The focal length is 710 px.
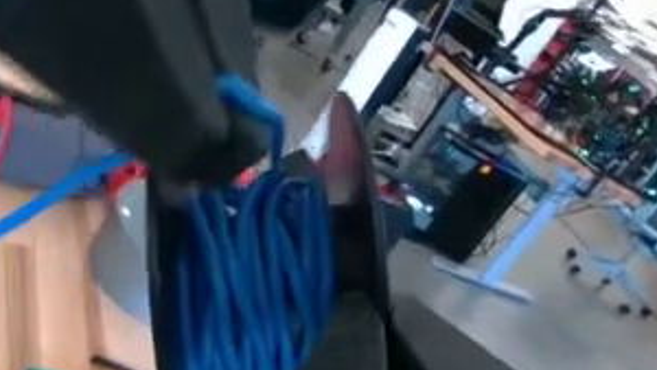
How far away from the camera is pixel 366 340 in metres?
0.08

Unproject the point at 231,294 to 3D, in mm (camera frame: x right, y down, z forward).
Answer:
(-16, 18, 117)

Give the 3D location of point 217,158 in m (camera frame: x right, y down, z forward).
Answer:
(-0.016, -0.004, 0.099)

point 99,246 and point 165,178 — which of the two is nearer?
point 165,178

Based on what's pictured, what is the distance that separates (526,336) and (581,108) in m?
1.19

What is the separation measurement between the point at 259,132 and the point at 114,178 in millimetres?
535

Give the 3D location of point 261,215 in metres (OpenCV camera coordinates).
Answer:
(-0.011, 0.005, 0.118)

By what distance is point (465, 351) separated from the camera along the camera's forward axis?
0.08m

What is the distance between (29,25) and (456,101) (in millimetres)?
3584

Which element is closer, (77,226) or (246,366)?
(246,366)

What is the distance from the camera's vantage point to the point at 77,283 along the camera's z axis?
0.50 m

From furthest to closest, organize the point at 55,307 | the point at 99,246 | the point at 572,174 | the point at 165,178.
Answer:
the point at 572,174
the point at 99,246
the point at 55,307
the point at 165,178

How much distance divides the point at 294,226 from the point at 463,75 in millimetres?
3475

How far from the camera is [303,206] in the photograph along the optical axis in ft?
0.39

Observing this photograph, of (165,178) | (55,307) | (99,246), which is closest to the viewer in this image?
(165,178)

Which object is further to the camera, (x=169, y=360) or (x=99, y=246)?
(x=99, y=246)

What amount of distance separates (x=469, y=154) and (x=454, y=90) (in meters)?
0.36

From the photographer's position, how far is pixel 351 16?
197.90 inches

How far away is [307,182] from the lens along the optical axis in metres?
0.12

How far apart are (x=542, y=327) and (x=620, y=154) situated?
0.95 m

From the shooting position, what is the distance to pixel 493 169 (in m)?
3.40

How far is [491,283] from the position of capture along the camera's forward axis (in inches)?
140.21

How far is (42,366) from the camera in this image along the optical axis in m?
0.41
